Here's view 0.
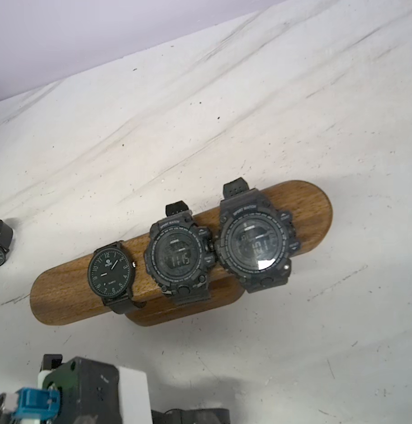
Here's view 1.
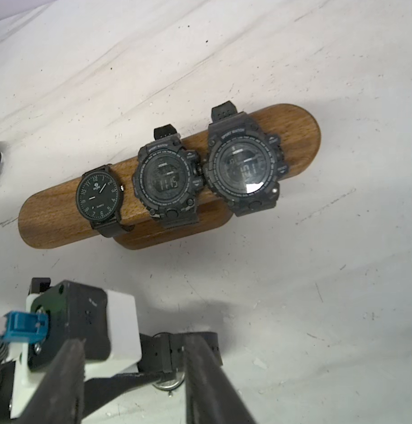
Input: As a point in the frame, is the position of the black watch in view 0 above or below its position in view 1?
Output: Below
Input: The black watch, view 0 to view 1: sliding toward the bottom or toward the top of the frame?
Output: Toward the top
